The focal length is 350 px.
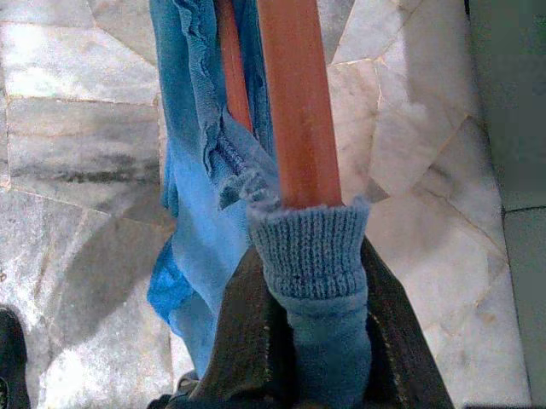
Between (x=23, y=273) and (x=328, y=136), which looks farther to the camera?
(x=23, y=273)

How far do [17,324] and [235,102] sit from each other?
25.57 inches

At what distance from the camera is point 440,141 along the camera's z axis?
2.494 feet

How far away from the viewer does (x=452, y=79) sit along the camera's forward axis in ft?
2.581

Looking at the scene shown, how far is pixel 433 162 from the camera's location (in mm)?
751

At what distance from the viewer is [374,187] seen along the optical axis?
0.720 meters

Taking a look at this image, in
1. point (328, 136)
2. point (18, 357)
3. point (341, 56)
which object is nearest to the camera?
point (328, 136)

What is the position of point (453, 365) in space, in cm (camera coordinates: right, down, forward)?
(36.7, 32.9, 69.3)

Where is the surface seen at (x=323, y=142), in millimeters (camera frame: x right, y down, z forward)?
(9, -11, 62)

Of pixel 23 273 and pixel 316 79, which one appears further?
pixel 23 273

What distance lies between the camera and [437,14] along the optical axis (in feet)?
2.625

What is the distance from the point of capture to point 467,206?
75.2cm

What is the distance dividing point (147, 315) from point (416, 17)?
0.855 m

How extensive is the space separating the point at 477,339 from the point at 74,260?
2.619 feet

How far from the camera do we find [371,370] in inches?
2.38

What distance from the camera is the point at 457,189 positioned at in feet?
2.470

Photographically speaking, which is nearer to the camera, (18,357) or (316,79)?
(316,79)

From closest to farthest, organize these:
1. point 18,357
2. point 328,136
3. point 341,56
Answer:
point 328,136 < point 18,357 < point 341,56

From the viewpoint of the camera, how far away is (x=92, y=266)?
0.605 m

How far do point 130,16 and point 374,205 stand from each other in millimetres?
624

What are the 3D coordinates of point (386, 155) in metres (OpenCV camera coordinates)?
(0.245, -0.101, 0.732)

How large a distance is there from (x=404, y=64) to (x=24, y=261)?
0.849 meters

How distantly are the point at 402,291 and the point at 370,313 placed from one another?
11 mm
